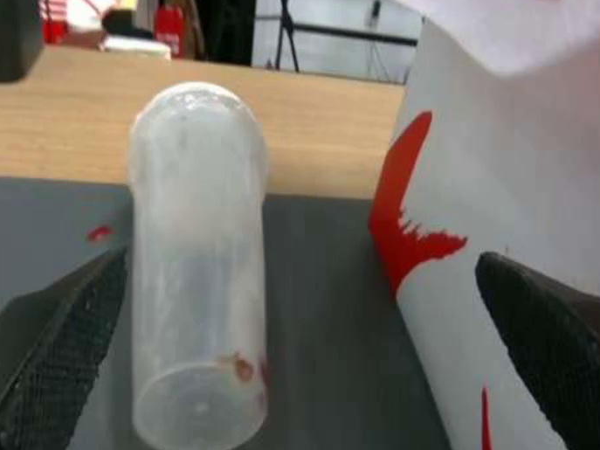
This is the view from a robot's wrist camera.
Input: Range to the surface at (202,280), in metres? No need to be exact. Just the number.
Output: 0.19
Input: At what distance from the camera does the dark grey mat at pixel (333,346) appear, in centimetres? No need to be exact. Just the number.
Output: 25
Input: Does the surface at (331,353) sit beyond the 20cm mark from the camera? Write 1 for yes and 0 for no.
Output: 1
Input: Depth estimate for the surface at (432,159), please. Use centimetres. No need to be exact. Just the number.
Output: 24
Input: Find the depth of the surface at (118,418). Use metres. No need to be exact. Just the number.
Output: 0.20
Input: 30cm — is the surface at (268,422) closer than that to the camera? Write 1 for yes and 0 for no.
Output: 1
